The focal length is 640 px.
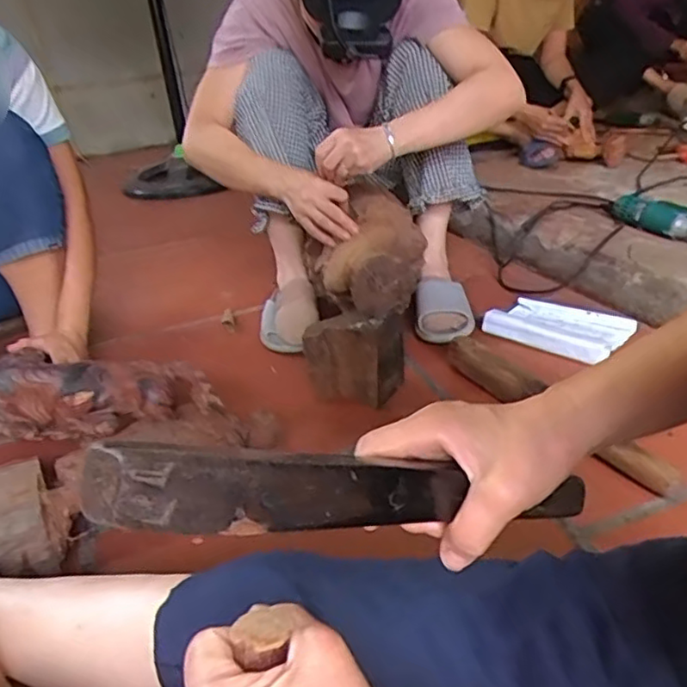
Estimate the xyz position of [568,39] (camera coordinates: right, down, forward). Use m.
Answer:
(0.705, -0.954, 2.002)

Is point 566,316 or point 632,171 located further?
point 632,171

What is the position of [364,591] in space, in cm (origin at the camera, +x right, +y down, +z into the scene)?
(1.4, 16.9, 43.6)

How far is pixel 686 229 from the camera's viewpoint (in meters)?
1.221

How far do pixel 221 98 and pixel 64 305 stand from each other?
45.6 cm

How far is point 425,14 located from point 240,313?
622 mm

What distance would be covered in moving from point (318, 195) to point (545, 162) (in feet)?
3.473

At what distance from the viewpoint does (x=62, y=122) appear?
98.9 cm

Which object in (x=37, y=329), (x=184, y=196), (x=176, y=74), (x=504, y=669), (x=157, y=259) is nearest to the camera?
(x=504, y=669)

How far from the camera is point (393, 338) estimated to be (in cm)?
94.8

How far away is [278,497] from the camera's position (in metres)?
0.258

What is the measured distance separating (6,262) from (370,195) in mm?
599

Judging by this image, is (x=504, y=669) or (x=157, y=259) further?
(x=157, y=259)

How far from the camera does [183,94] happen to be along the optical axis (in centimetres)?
256.9

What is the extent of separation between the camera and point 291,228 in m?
1.154

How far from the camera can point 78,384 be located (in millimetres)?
766

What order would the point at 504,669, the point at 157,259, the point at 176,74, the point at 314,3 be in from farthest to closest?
the point at 176,74
the point at 157,259
the point at 314,3
the point at 504,669

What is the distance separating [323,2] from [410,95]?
22.0 centimetres

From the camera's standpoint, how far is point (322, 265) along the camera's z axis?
3.597 ft

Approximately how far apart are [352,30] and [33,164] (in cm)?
50.1

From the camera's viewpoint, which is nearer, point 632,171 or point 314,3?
point 314,3

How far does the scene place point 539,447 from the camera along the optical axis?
327 mm

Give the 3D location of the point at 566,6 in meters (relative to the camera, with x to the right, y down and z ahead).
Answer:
(0.697, -1.051, 1.993)
